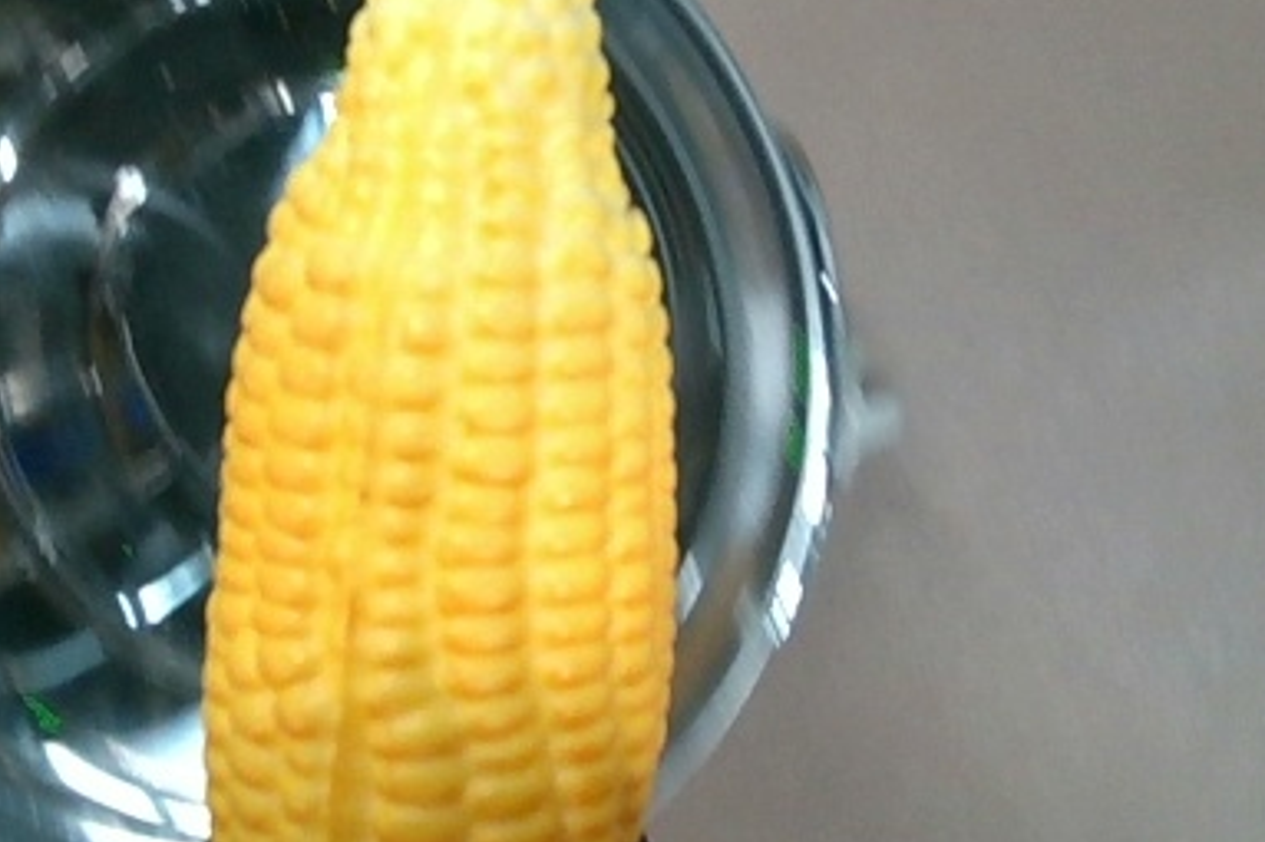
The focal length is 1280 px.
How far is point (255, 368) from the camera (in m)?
0.115
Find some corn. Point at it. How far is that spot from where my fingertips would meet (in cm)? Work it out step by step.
Where the fingertips would meet: at (439, 817), depth: about 16.4 cm
Corn: at (434, 546), depth: about 10.8 cm
Forward = object depth - fingertip depth = 10.8 - 16.4 = -5.6 cm
Right of the fingertips: about 0.3 cm
Down from the fingertips: about -4.3 cm
Total distance = sqrt(forward^2 + right^2 + down^2) = sqrt((-5.6)^2 + 0.3^2 + (-4.3)^2) = 7.1 cm
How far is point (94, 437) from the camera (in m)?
0.339
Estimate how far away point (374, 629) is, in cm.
10.8
